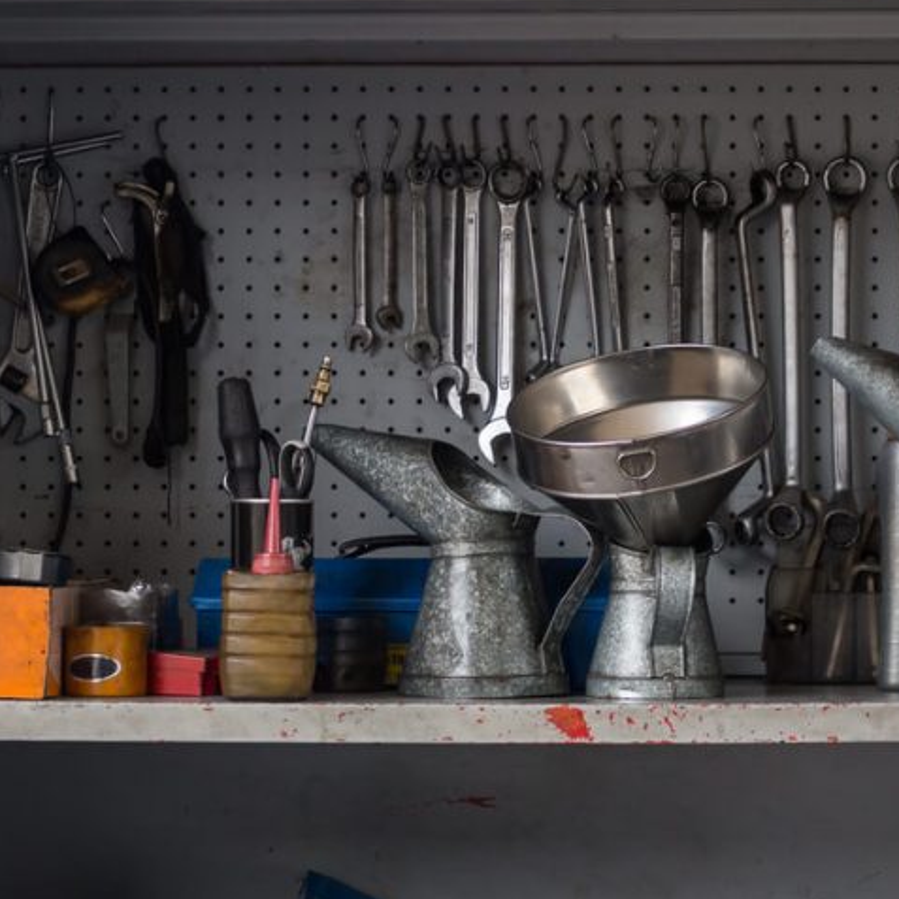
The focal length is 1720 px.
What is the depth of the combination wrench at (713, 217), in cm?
167.3
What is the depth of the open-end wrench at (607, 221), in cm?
168.1
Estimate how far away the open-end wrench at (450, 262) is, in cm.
168.4
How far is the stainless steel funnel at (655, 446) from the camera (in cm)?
135.2
